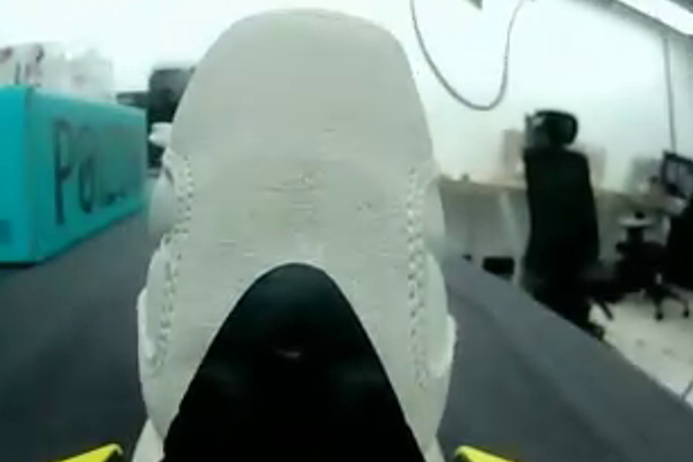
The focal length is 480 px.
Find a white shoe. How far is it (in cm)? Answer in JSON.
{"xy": [297, 159], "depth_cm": 7.2}
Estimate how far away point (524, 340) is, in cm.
24.7
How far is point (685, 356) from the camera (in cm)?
195.2
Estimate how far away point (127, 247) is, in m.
0.452
